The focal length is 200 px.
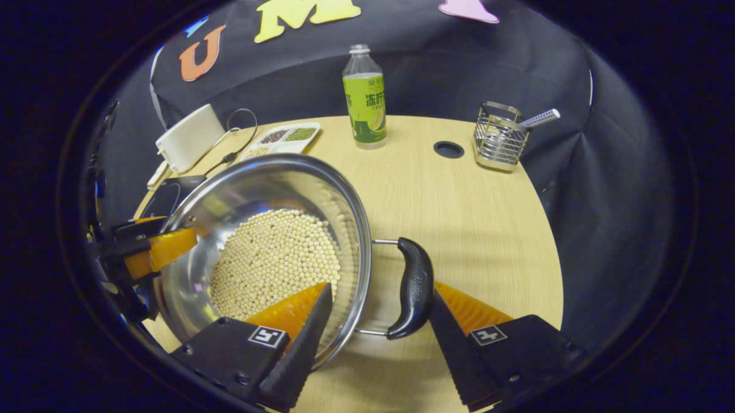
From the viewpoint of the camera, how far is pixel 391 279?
18.0cm

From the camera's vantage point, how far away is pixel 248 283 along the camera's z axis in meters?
0.176

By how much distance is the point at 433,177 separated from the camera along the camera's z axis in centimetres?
26.9

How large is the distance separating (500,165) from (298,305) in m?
0.330

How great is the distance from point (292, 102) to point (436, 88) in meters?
0.426

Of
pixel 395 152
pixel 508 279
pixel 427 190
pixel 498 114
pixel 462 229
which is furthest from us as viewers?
pixel 498 114

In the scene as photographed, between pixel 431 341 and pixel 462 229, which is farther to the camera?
pixel 462 229

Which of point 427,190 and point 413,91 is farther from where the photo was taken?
point 413,91

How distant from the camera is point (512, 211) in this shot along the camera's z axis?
21.5 cm

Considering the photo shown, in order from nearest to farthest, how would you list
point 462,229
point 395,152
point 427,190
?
point 462,229, point 427,190, point 395,152

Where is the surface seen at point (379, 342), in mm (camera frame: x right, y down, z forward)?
(9, 138, 137)

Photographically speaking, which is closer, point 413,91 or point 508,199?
point 508,199

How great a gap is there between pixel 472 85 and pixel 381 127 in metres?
0.358

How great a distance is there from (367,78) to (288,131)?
0.233 metres

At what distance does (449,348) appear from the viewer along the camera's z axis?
7.0 cm

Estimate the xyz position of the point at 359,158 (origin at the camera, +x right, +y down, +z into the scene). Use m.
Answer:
(-0.013, -0.089, 0.313)

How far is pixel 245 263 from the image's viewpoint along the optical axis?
0.192m

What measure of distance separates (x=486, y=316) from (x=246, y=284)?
0.735 ft

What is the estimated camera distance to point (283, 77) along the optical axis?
43.0 centimetres

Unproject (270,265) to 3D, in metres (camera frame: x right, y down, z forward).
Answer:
(-0.107, 0.073, 0.191)

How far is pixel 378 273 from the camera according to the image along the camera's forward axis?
185mm

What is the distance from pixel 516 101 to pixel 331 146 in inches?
21.65

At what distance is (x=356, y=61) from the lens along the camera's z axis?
0.687 feet
